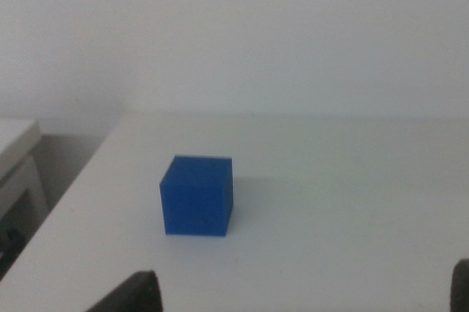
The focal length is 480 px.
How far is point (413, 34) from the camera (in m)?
0.60
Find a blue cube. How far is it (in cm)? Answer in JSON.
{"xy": [197, 195], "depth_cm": 38.9}
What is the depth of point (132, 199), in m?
0.47
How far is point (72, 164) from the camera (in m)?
0.70
